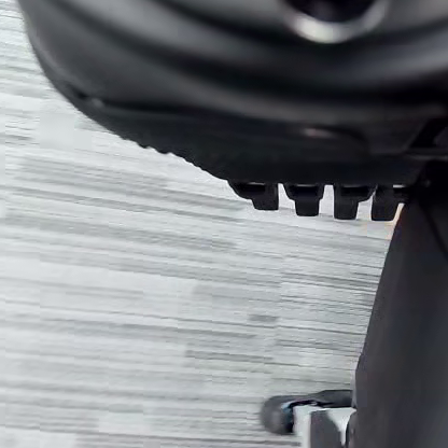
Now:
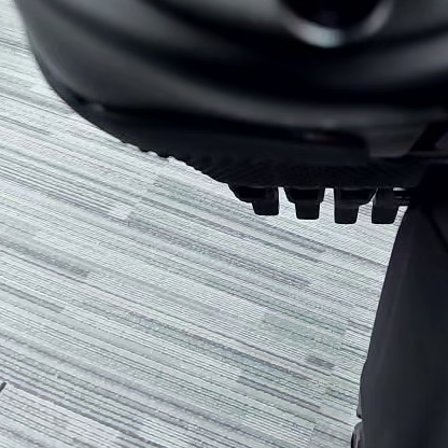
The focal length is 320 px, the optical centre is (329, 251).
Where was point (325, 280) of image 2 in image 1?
[251, 238]
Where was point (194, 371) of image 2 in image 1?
[136, 358]
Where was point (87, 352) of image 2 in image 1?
[11, 369]
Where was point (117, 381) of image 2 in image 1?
[56, 388]
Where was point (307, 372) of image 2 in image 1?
[252, 330]
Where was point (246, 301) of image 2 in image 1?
[170, 277]
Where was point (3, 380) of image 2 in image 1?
out of view
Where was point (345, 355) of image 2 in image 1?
[286, 306]
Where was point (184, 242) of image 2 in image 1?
[84, 230]
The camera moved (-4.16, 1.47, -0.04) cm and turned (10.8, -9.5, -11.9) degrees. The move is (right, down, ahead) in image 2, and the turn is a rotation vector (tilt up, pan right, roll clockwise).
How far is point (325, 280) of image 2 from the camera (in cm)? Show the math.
Match in image 1: (251, 238)
Lens distortion: small
Corrected for the turn = (251, 238) rotated by (-10.8, 9.5, 11.9) degrees = (303, 288)
Parallax in x = 303 - 325 = -22 px
Pixels from centre = 303 - 329 = -26 px
Depth = (focal length · move right - pixels from centre · move ahead) / parallax = (320 · (-4.16) - (-26) · (-0.04)) / (-22) = (-1331.2 - 1.04) / (-22) = -1332.24 / (-22) = 60.6 cm
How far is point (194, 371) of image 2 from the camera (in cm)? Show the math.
Match in image 1: (136, 358)
Lens distortion: small
Corrected for the turn = (136, 358) rotated by (-10.8, 9.5, 11.9) degrees = (169, 379)
Parallax in x = 169 - 194 = -25 px
Pixels from centre = 169 - 329 = -160 px
Depth = (focal length · move right - pixels from centre · move ahead) / parallax = (320 · (-4.16) - (-160) · (-0.04)) / (-25) = (-1331.2 - 6.4) / (-25) = -1337.6 / (-25) = 53.5 cm
